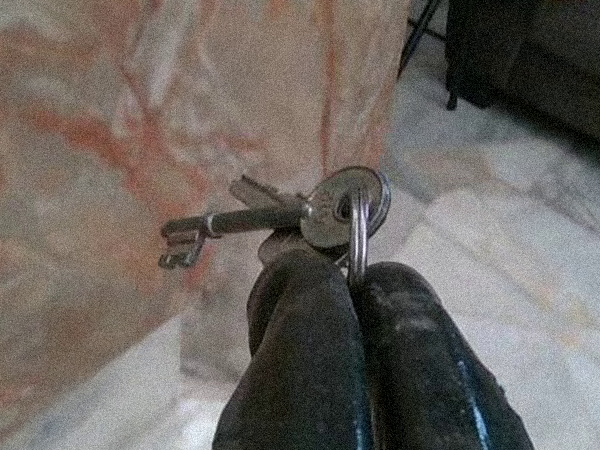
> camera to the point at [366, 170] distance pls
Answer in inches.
4.3in
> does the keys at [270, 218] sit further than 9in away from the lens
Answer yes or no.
no
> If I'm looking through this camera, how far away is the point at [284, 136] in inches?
24.9in
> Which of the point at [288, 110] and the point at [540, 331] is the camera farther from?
the point at [540, 331]
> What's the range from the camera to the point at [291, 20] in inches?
21.3in
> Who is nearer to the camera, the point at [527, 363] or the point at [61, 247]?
the point at [61, 247]
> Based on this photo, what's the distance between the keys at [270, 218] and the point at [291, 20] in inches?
18.3in
